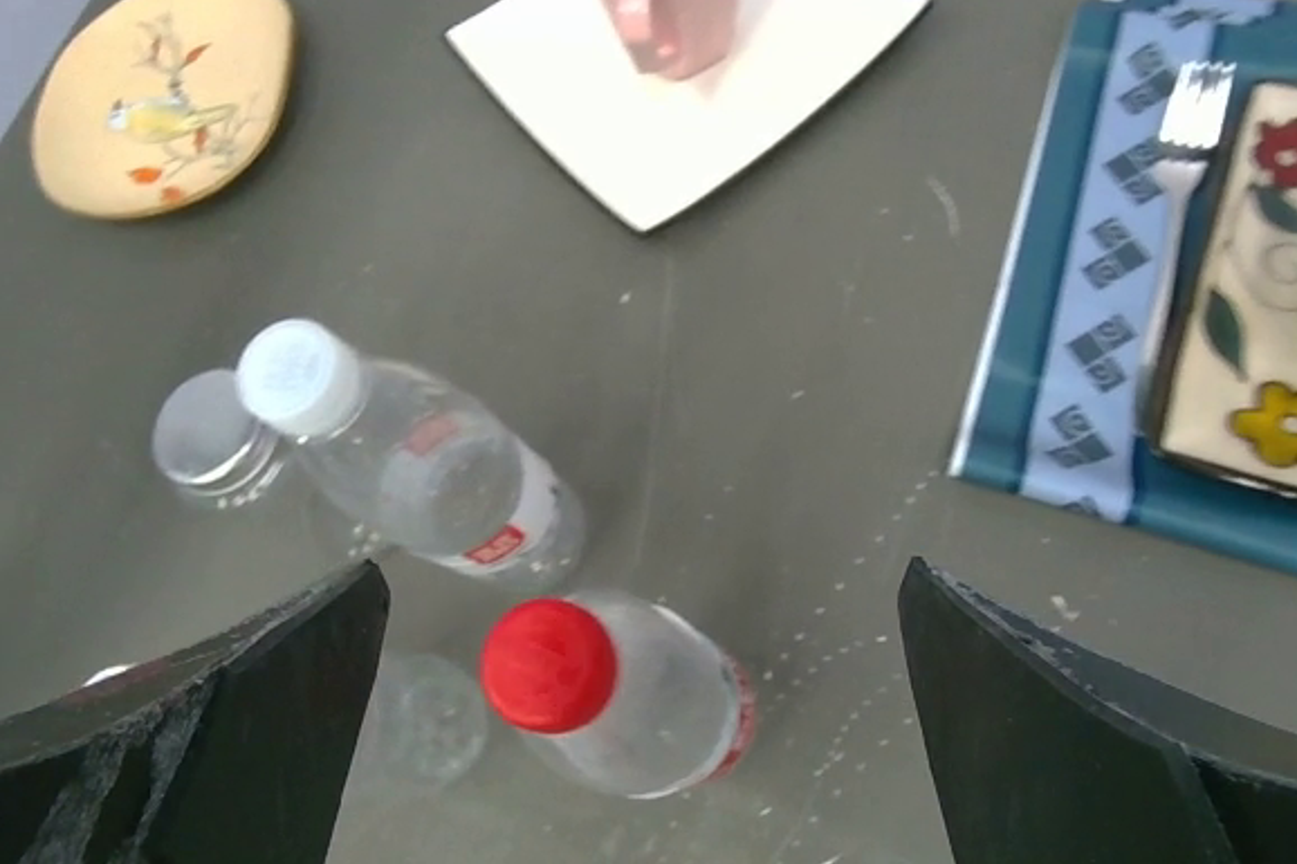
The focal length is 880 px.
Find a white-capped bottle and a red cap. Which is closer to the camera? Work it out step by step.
White-capped bottle: pixel (407, 454), depth ≈ 29.1 cm
Red cap: pixel (546, 658), depth ≈ 20.5 cm
Depths: 20.5 < 29.1
Closer to the camera: red cap
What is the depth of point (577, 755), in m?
0.241
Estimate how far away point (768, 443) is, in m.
0.451
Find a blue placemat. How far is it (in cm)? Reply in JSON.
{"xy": [1046, 434], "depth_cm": 42.0}
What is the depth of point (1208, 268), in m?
0.408
